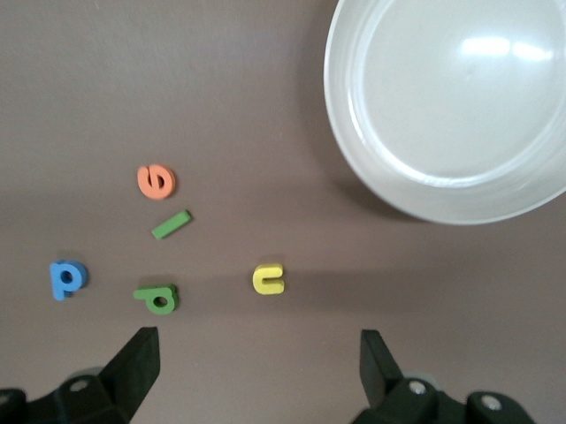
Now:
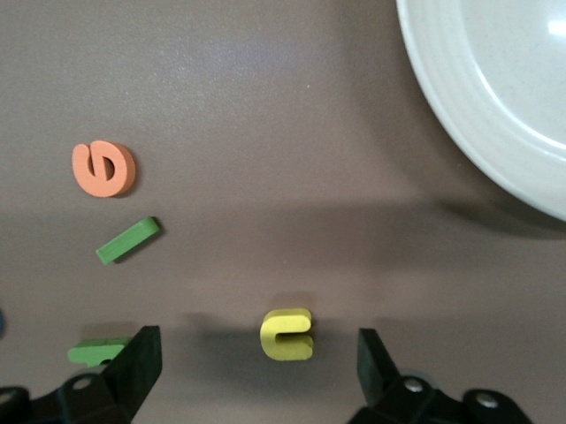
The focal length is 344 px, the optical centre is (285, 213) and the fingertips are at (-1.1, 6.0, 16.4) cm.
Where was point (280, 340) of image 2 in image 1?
[264, 282]
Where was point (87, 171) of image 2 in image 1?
[147, 184]
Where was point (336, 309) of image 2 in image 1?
[297, 263]
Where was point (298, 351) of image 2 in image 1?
[275, 288]
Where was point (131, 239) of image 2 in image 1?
[173, 224]
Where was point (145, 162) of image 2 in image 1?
[182, 177]
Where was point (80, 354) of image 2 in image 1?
[141, 294]
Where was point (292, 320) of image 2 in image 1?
[271, 270]
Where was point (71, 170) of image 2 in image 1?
[136, 182]
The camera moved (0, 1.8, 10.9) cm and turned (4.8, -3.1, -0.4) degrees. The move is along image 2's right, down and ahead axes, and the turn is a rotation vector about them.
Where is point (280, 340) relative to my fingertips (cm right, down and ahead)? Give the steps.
Same point in image 1: (264, 282)
Lens distortion: small
Corrected for the turn = (264, 282) rotated by (-4.8, 3.1, 0.4) degrees = (282, 312)
Parallax in y = 312 - 340 = -28 px
Pixels from centre = 312 - 213 = 99 px
Depth = (focal length * move down - pixels from centre * move ahead) / parallax = (344 * 1.8 - 99 * 10.9) / (-28) = (619.2 - 1079.1) / (-28) = -459.9 / (-28) = 16.4 cm
Right of the camera = (x - centre x) * depth / focal length = (280 - 285) * 16.4 / 344 = -0.2 cm
Down from the camera = (y - centre y) * depth / focal length = (340 - 213) * 16.4 / 344 = 6.1 cm
From the fingertips = (right, down, depth) - fingertips = (-0.2, 6.1, 16.4) - (-1.1, 6.0, 16.4) = (0.9, 0.1, 0.0) cm
Would the fingertips close on that exact spot? yes
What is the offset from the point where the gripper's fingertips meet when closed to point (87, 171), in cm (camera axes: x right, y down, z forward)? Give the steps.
Same point in image 1: (147, 184)
Lens distortion: small
Corrected for the turn = (147, 184) rotated by (-4.8, 3.1, 0.4) degrees = (169, 212)
Parallax in x = 169 - 87 = 82 px
Pixels from centre = 169 - 285 = -116 px
Depth = (focal length * move right - pixels from centre * move ahead) / parallax = (344 * 0 - (-116) * 10.9) / 82 = (0 - (-1264.4)) / 82 = 1264.4 / 82 = 15.4 cm
Right of the camera = (x - centre x) * depth / focal length = (87 - 285) * 15.4 / 344 = -8.9 cm
Down from the camera = (y - centre y) * depth / focal length = (171 - 213) * 15.4 / 344 = -1.9 cm
From the fingertips = (right, down, depth) - fingertips = (-8.9, -1.9, 15.4) - (-1.1, 6.0, 16.4) = (-7.8, -7.9, -1.0) cm
Would the fingertips close on that exact spot? no
